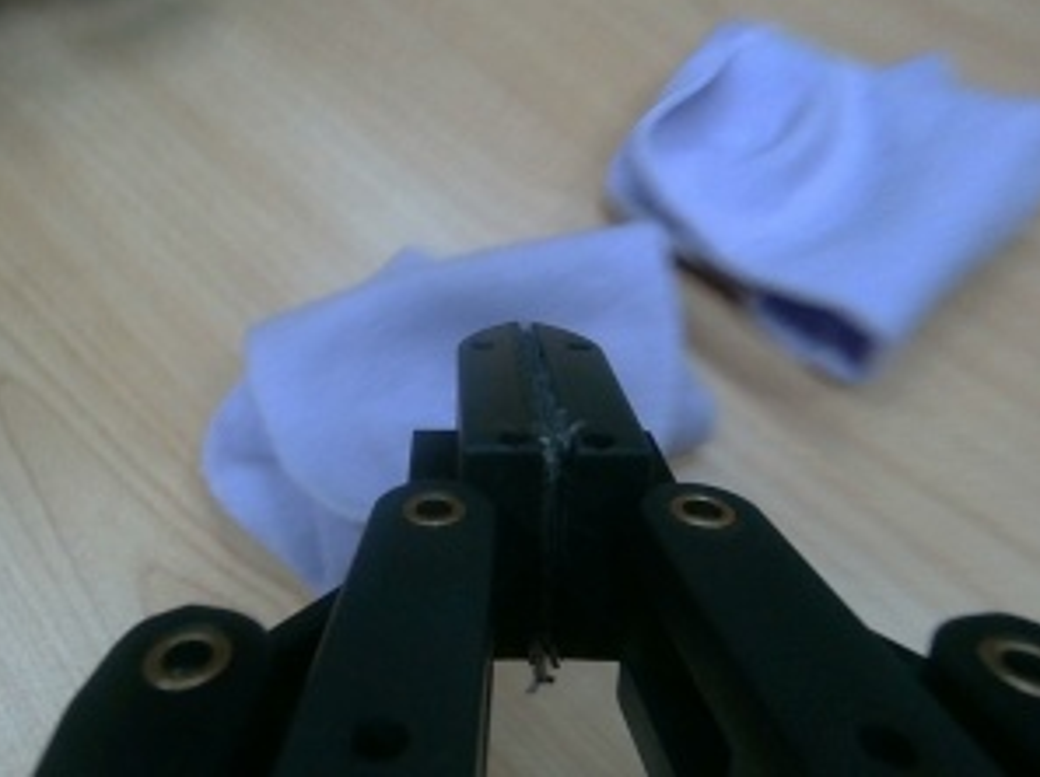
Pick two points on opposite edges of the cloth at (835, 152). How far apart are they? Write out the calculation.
True span ≈ 8.1 cm
Edge pixels: (704, 44), (972, 265)
Apparent span = √((972 − 704)² + (265 − 44)²) = 347 px
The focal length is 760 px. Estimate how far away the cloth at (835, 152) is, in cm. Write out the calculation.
Depth = focal length × true span / apparent span = 760 × 8.1 / 347 = 17.7 cm
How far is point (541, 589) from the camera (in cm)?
7.9
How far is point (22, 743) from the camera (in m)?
0.133
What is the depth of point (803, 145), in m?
0.178
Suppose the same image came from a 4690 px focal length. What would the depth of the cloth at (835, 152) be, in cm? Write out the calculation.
Depth = focal length × true span / apparent span = 4690 × 8.1 / 347 = 109.5 cm
